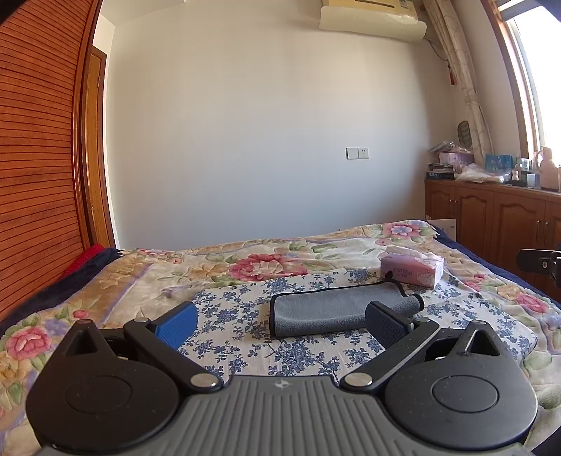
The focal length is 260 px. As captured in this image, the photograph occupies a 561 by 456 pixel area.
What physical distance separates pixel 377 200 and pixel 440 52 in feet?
5.138

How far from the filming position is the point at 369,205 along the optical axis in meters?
1.888

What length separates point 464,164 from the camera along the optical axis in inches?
58.77

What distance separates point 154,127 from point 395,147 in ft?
6.006

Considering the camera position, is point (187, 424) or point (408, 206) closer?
point (187, 424)

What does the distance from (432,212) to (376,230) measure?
1035 mm

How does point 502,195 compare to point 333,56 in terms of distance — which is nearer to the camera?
point 502,195

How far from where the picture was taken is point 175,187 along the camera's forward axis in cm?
176.5

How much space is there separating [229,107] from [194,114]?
10.11 inches

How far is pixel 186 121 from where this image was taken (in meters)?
1.644

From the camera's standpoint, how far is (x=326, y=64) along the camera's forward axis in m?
1.589

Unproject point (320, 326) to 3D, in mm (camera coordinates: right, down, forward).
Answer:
(67, 146, 443)

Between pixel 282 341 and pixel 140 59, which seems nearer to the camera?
pixel 282 341

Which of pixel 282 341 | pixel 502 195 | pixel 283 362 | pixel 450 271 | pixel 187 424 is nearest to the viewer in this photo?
pixel 187 424

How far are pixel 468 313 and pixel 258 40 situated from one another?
2048mm

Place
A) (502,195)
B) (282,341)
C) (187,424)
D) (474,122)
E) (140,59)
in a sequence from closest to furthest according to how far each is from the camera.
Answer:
1. (187,424)
2. (282,341)
3. (502,195)
4. (474,122)
5. (140,59)

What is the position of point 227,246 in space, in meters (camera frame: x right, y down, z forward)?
(-0.236, 0.015, 1.104)

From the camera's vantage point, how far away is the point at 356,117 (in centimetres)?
171.7

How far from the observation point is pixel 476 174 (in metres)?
1.272

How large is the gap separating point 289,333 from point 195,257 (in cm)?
68.9

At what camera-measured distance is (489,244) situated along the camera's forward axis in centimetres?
118.9

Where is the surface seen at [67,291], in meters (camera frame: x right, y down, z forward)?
(-0.632, 0.142, 0.564)

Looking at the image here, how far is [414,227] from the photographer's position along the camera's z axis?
1101 millimetres
